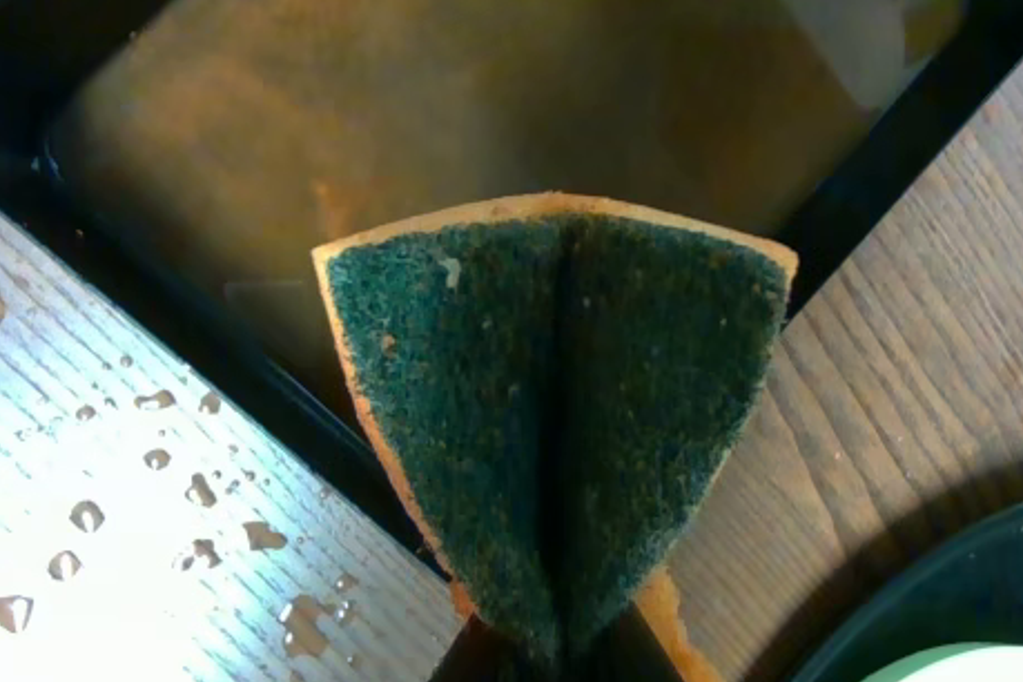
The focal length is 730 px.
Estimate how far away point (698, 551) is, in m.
0.254
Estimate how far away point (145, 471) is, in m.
0.206
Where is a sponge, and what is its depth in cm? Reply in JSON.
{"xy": [556, 322], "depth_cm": 7.8}
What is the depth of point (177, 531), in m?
0.210
